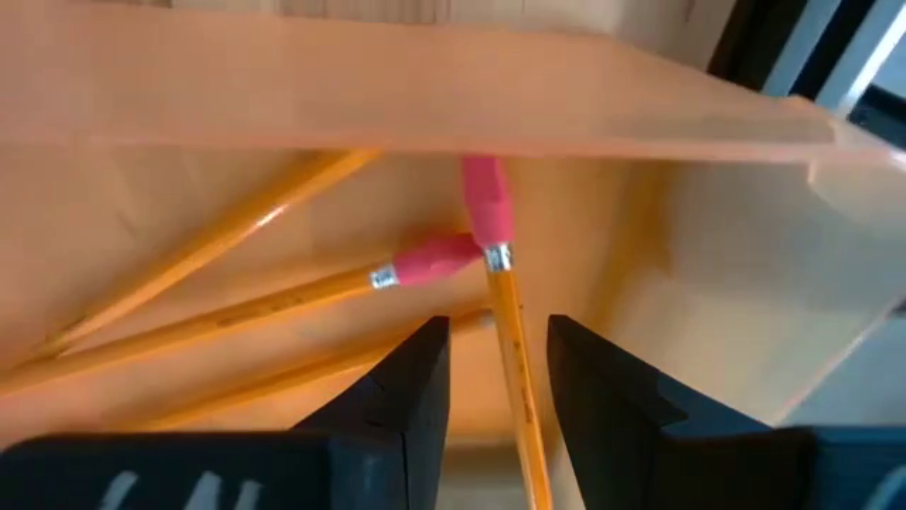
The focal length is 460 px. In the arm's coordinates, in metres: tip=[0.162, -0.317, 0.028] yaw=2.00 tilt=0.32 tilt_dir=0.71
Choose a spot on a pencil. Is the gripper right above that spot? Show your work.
Pencil: at (489, 207)
Where the gripper would land: (496, 286)
Offset right in the picture ≈ -0.003 m
Offset up in the picture ≈ 0.021 m
Picture right, in the arm's axes = (cos(yaw), sin(yaw)) = (cos(2.00), sin(2.00)) = (-0.416, 0.909)
Picture up, in the arm's axes = (-sin(yaw), cos(yaw)) = (-0.909, -0.416)
Move = offset right · picture right + offset up · picture up = -0.003 · (-0.416, 0.909) + 0.021 · (-0.909, -0.416) = (-0.018, -0.011) m
New position = tip + move = (0.162, -0.317) + (-0.018, -0.011) = (0.144, -0.328) m
Distance to move = √((-0.018)² + (-0.011)²) = 0.021 m
Lined up (within 0.02 m)? 0.021 ≥ 0.02, so no
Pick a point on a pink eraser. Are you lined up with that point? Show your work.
Pink eraser: at (435, 259)
Where the gripper would land: (496, 286)
Offset right in the picture ≈ -0.016 m
Offset up in the picture ≈ 0.003 m
Picture right, in the arm's axes = (cos(yaw), sin(yaw)) = (cos(2.00), sin(2.00)) = (-0.416, 0.909)
Picture up, in the arm's axes = (-sin(yaw), cos(yaw)) = (-0.909, -0.416)
Move = offset right · picture right + offset up · picture up = -0.016 · (-0.416, 0.909) + 0.003 · (-0.909, -0.416) = (0.004, -0.016) m
New position = tip + move = (0.162, -0.317) + (0.004, -0.016) = (0.166, -0.333) m
Distance to move = √(0.004² + (-0.016)²) = 0.016 m
Lined up (within 0.02 m)? 0.016 < 0.02, so yes
